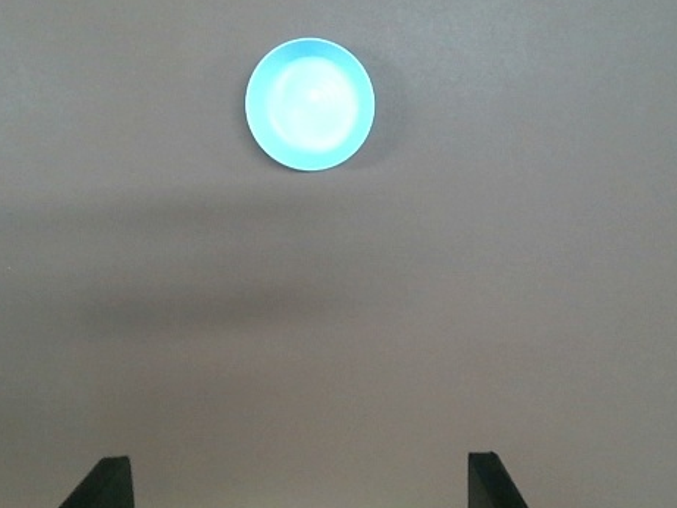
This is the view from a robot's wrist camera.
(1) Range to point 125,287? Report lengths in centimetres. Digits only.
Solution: 61.5
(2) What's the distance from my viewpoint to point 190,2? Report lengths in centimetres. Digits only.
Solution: 54.8
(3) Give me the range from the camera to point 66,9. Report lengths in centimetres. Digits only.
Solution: 55.0
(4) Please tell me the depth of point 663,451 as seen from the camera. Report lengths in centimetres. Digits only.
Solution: 65.8
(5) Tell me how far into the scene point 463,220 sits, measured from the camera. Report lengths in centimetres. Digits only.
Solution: 59.7
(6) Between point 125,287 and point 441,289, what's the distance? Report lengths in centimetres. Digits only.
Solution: 34.2
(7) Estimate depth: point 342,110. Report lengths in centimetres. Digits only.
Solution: 57.0
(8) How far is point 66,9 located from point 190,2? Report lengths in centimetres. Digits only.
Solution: 12.1
